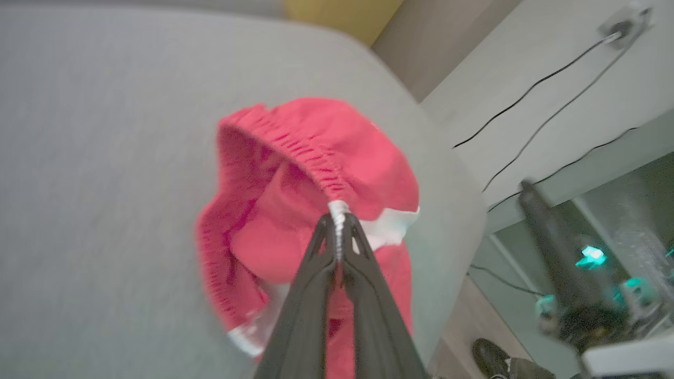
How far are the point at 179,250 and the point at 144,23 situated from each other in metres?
0.273

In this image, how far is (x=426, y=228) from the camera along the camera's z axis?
359 mm

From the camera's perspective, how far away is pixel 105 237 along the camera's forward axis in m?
0.150

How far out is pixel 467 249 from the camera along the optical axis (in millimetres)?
397

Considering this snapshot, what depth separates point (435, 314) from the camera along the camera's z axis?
291 millimetres

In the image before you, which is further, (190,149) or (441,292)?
(441,292)

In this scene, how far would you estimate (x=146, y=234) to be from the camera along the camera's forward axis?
16.3 cm

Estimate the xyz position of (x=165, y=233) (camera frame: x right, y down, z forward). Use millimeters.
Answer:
(-115, 22, 169)

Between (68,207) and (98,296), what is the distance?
2.30 inches

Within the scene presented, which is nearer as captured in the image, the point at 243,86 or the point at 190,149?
the point at 190,149

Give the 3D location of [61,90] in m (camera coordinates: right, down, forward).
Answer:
(-0.207, -0.083, 0.180)

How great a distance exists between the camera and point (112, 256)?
0.147 meters

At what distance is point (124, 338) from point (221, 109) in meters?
0.205

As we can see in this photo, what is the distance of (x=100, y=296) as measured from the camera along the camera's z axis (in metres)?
0.136

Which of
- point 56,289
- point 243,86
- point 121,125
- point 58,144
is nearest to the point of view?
point 56,289

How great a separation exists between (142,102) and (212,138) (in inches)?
2.39

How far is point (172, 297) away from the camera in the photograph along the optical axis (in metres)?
0.155

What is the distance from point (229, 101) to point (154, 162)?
11.1 cm

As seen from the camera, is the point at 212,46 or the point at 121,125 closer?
the point at 121,125

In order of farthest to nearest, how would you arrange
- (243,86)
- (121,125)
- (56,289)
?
(243,86)
(121,125)
(56,289)

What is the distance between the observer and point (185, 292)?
6.31 inches

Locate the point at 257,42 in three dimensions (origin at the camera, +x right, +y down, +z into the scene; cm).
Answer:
(-11.6, -23.2, 37.1)
